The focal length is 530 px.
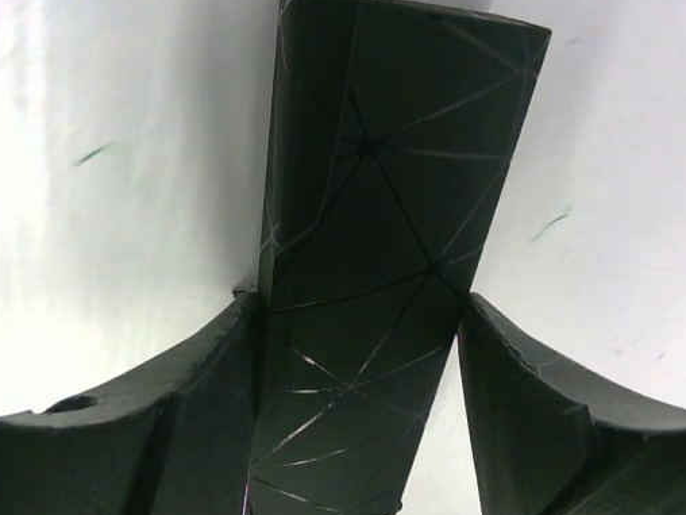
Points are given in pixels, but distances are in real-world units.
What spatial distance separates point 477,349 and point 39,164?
110 millimetres

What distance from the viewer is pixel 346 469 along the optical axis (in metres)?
0.158

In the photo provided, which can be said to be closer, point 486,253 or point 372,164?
point 372,164

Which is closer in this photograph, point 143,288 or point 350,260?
point 350,260

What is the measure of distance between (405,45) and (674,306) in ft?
0.581

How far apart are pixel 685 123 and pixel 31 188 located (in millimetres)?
189

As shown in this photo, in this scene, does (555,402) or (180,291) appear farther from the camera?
(180,291)

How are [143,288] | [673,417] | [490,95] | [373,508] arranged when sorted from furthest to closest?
[373,508] → [143,288] → [490,95] → [673,417]

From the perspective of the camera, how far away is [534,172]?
15.9cm

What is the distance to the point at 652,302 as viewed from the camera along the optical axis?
20.6 centimetres

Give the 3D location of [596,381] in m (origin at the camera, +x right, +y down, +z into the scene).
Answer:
(0.041, 0.020, 0.084)

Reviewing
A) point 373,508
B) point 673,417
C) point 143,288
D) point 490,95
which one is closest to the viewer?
point 673,417

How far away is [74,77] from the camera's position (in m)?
0.116

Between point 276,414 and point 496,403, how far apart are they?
0.064 meters

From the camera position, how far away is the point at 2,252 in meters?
0.133

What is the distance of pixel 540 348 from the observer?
0.100 metres

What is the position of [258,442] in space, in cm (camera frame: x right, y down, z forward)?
(-2.3, 5.1, 14.7)

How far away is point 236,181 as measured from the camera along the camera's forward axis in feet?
0.452

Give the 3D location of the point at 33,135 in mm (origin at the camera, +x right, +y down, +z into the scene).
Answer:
(-70, -27, 121)

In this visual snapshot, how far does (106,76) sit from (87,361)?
8.3cm

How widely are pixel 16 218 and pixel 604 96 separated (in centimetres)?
16.2

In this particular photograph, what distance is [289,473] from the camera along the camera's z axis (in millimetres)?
155

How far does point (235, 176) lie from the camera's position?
13.7cm
